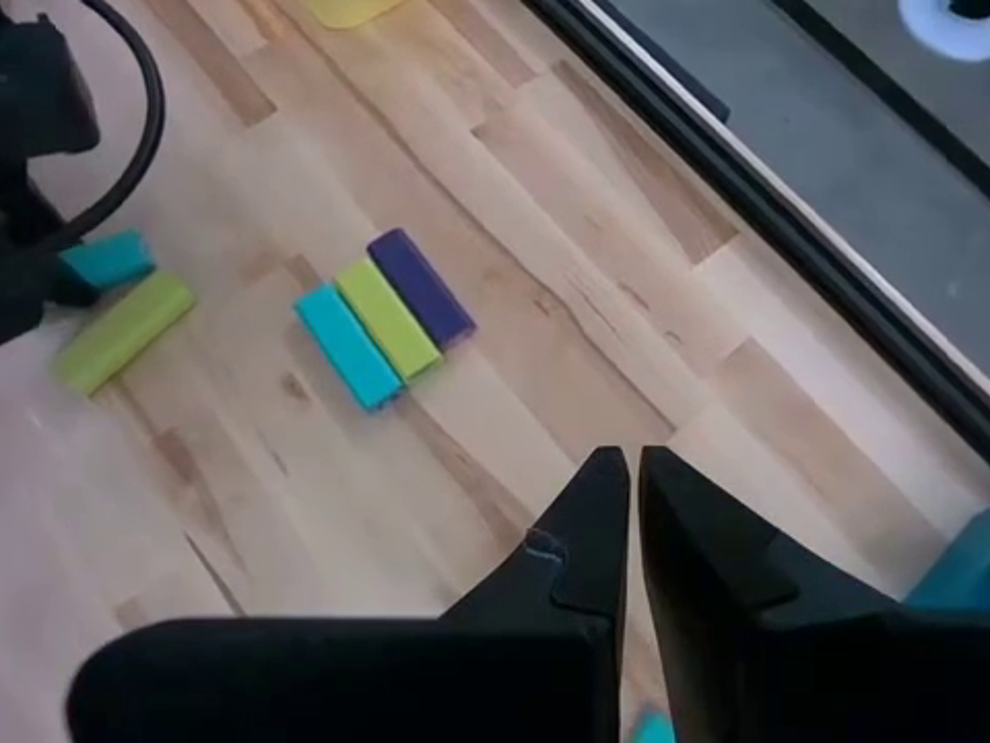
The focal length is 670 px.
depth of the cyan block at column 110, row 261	14 inches.
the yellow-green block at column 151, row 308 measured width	1 inch.
